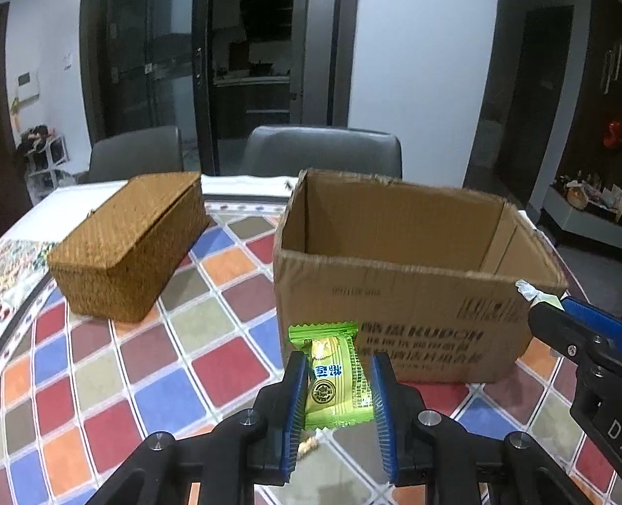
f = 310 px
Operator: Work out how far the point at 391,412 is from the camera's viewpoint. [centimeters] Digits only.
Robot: 7.8
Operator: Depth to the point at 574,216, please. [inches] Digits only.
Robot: 61.7
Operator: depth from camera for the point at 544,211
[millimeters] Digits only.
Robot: 1973
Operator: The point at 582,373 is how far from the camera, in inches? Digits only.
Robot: 2.7
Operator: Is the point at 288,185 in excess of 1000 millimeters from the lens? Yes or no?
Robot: No.
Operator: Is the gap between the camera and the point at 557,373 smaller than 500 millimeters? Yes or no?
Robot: Yes.
